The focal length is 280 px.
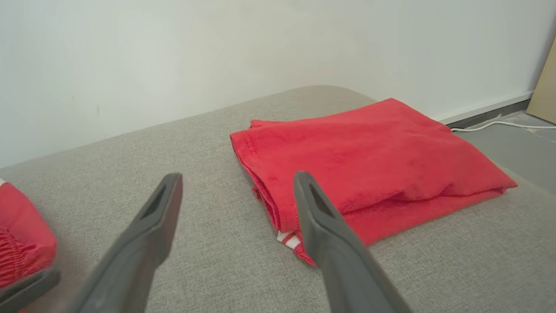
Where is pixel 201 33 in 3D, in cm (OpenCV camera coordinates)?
(-14.3, -23.0, 51.1)

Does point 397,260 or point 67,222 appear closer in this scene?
point 397,260

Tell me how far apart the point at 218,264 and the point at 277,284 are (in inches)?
1.79

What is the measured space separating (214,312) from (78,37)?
1.653 ft

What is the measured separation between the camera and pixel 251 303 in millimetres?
181

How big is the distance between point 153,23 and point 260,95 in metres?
0.254

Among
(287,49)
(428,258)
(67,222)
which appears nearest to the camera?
(428,258)

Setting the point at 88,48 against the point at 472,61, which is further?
the point at 472,61

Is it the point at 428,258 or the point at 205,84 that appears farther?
the point at 205,84

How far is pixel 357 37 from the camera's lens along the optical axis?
0.628 metres

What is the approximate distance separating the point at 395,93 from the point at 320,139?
55.1 cm

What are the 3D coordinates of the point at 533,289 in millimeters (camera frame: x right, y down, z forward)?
(155, 81, 182)

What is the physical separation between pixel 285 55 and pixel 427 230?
46.4 cm

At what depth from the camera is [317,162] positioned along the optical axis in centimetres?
25.0

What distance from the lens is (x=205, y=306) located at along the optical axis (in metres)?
0.181

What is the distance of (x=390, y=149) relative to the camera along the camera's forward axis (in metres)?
0.254

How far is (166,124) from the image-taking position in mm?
414

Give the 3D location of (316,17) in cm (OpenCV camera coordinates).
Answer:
(7.7, -28.1, 57.3)

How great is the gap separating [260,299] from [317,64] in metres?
0.540

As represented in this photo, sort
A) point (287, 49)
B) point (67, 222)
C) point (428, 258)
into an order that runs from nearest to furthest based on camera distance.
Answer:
point (428, 258)
point (67, 222)
point (287, 49)

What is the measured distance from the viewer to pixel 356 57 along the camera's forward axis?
65.1 centimetres

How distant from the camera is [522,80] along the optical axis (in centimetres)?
90.8

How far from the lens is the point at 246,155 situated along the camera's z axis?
0.897 ft
